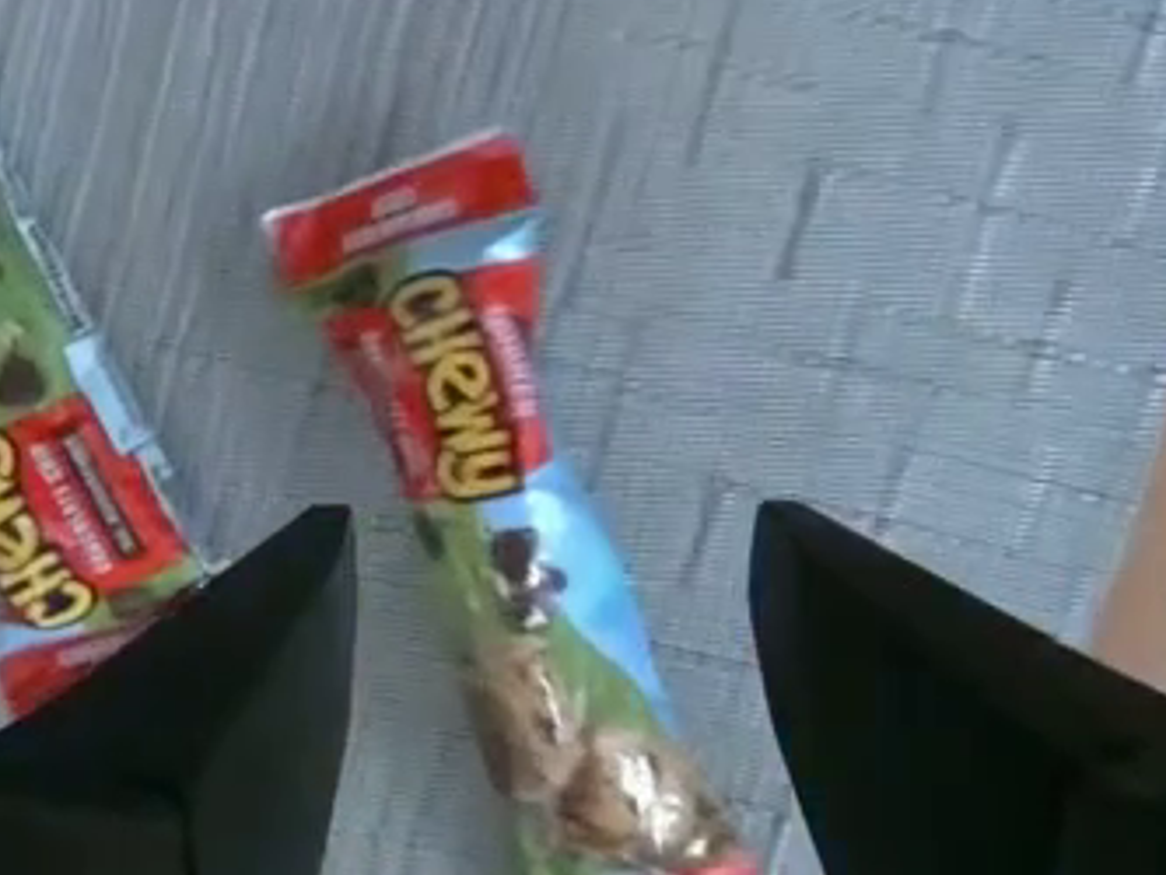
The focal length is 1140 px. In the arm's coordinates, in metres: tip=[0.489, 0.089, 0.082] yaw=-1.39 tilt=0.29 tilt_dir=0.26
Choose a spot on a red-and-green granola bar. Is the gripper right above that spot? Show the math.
Red-and-green granola bar: pixel (509, 537)
Going straight down, the gripper lands at: (520, 455)
Error right in the image ~ -0.002 m
Error up in the image ~ -0.012 m
Image right, in the arm's axes = (cos(yaw), sin(yaw)) = (cos(-1.39), sin(-1.39)) = (0.180, -0.984)
Image up, in the arm's axes = (-sin(yaw), cos(yaw)) = (0.984, 0.180)
Move = error right * image right + error up * image up = -0.002 * (0.180, -0.984) + (-0.012) * (0.984, 0.180) = (-0.012, 0.000) m
Goal = tip + move = (0.489, 0.089) + (-0.012, 0.000) = (0.477, 0.089) m
Distance to move = sqrt((-0.012)**2 + 0.000**2) = 0.012 m
Lined up (within 0.02 m)? 0.012 < 0.02, so yes
